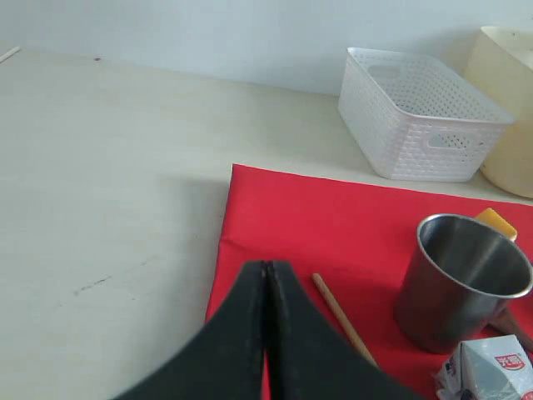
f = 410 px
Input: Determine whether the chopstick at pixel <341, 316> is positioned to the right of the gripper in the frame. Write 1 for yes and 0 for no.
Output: 1
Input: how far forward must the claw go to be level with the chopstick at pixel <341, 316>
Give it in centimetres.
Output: 15.7
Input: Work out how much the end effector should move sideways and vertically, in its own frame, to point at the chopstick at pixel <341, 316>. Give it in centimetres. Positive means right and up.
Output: 5.7, -13.4
